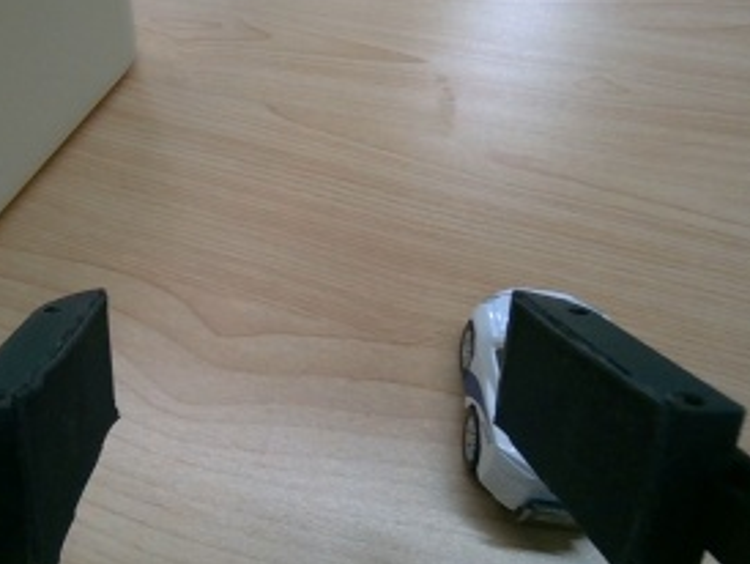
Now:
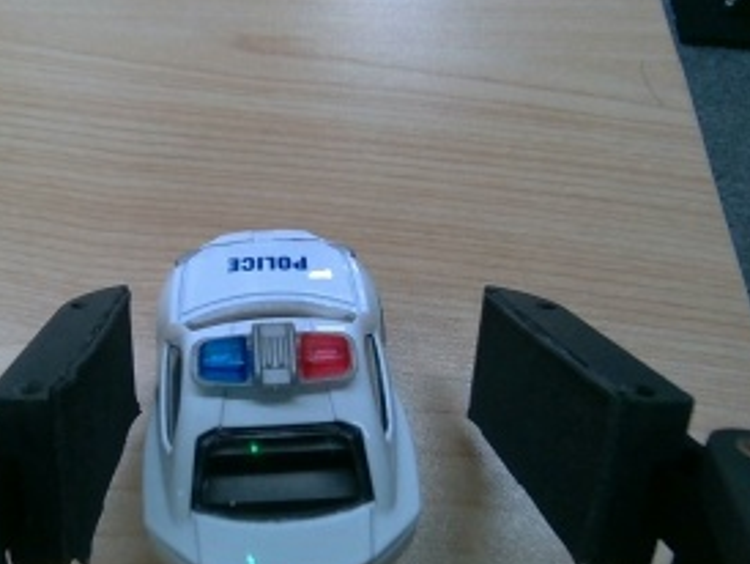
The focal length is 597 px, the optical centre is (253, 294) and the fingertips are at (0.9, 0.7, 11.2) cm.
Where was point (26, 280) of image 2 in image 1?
[353, 298]
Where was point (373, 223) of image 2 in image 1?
[598, 297]
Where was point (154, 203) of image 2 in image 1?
[439, 261]
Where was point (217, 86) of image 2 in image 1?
[478, 185]
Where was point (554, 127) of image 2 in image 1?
[736, 250]
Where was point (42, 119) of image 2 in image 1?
[353, 190]
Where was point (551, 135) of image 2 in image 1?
[733, 256]
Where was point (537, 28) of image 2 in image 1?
[724, 176]
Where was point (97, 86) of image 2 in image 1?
[390, 172]
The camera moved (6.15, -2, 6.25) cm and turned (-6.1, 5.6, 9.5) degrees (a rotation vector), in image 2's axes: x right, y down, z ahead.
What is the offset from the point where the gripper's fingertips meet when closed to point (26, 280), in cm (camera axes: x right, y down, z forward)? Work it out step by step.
In image 1: (353, 298)
Lens distortion: small
With the camera's turn undone = (353, 298) rotated by (6.1, -5.6, -9.5) degrees = (288, 223)
Shift in x = 288 - 26 = 262 px
Pixels from centre = 288 - 253 = 35 px
Depth = (focal length · move right - pixels from centre · move ahead) / shift = (597 · 6.15 - 35 · 6.25) / 262 = (3671.55 - 218.75) / 262 = 3452.8 / 262 = 13.2 cm
Right of the camera = (x - centre x) · depth / focal length = (26 - 253) · 13.2 / 597 = -5.0 cm
Down from the camera = (y - centre y) · depth / focal length = (280 - 294) · 13.2 / 597 = -0.3 cm
From the fingertips = (right, down, depth) - fingertips = (-5.0, -0.3, 13.2) - (0.9, 0.7, 11.2) = (-5.9, -1.0, 2.0) cm
Would the fingertips close on that exact spot? no
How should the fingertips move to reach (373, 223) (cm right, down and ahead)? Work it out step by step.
In image 1: (598, 297)
Lens distortion: small
With the camera's turn undone = (598, 297) rotated by (6.1, -5.6, -9.5) degrees = (518, 185)
Shift in x = 518 - 373 = 145 px
Pixels from centre = 518 - 253 = 265 px
Depth = (focal length · move right - pixels from centre · move ahead) / shift = (597 · 6.15 - 265 · 6.25) / 145 = (3671.55 - 1656.25) / 145 = 2015.3 / 145 = 13.9 cm
Right of the camera = (x - centre x) · depth / focal length = (373 - 253) · 13.9 / 597 = 2.8 cm
Down from the camera = (y - centre y) · depth / focal length = (223 - 294) · 13.9 / 597 = -1.7 cm
From the fingertips = (right, down, depth) - fingertips = (2.8, -1.7, 13.9) - (0.9, 0.7, 11.2) = (1.9, -2.4, 2.7) cm
Would the fingertips close on that exact spot? no
